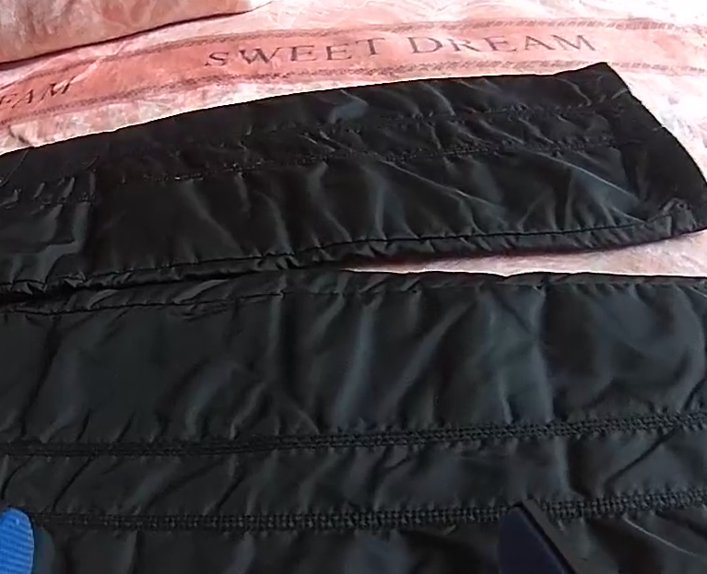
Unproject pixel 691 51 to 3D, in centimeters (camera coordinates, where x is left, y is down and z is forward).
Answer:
(-40.4, -28.3, 53.6)

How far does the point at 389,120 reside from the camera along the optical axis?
423 millimetres

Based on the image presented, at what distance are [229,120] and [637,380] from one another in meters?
0.353

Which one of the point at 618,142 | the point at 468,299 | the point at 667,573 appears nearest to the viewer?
the point at 667,573

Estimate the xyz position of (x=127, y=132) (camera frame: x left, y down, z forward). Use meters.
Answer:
(0.190, -0.139, 0.452)

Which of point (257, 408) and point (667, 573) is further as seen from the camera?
point (257, 408)

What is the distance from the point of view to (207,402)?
0.279m

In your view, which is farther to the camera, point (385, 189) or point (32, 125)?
point (32, 125)

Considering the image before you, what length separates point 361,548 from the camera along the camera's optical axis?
0.224 m

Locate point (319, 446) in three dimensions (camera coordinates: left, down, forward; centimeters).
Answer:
(1.5, 7.4, 25.7)

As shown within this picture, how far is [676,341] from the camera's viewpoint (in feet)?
0.907

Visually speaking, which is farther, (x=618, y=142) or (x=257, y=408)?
(x=618, y=142)

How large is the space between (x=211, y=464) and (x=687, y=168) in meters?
0.370

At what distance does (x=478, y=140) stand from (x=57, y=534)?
0.371 meters

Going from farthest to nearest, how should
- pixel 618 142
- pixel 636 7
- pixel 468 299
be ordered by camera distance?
pixel 636 7, pixel 618 142, pixel 468 299

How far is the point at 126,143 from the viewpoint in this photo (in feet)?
1.427

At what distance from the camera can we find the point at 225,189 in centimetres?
37.9

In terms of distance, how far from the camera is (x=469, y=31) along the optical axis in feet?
1.833

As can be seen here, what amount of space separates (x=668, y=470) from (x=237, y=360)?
22.8 centimetres

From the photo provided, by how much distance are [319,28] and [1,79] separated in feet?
1.465

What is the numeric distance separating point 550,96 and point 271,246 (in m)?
0.271

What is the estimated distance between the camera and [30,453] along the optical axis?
265 millimetres

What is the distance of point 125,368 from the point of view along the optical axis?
296 millimetres
